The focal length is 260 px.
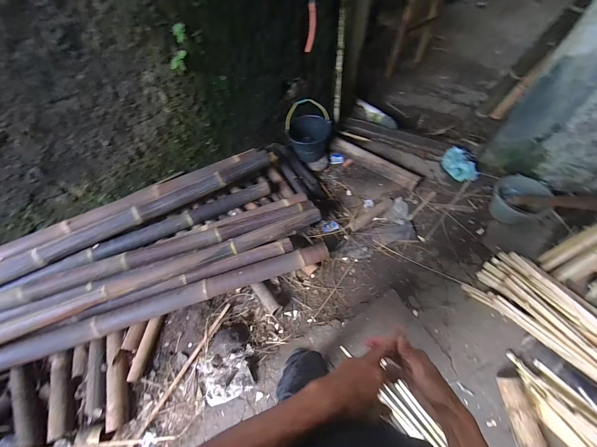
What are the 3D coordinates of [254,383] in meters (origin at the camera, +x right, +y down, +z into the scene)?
(-0.185, 0.672, 1.096)

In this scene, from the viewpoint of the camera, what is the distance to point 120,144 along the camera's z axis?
123.9 centimetres

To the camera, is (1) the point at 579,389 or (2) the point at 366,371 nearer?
(2) the point at 366,371

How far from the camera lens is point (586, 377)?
0.966m

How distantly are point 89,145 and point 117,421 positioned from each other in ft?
3.869

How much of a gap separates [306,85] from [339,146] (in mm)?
422

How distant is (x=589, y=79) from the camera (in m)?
0.995

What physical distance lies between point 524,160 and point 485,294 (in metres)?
0.739

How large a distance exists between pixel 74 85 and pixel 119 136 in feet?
0.846

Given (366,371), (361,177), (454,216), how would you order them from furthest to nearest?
(361,177)
(454,216)
(366,371)

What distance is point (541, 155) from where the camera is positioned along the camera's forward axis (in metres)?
1.287

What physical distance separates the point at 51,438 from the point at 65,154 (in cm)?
115.2

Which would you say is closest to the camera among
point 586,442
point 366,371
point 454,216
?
point 366,371

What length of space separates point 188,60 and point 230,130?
1.443 feet

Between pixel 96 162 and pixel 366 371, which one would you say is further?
pixel 96 162

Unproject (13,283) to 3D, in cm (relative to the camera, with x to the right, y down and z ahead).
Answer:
(-122.4, 25.8, 112.2)

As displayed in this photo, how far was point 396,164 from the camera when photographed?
5.200 feet

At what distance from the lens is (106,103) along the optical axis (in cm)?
109.1

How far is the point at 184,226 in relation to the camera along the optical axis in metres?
1.363

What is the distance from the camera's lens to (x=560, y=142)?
3.937 ft

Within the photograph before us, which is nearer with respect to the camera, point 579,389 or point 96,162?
point 579,389

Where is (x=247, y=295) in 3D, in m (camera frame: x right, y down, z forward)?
(-0.250, 0.350, 1.278)

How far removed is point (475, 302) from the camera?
1188mm
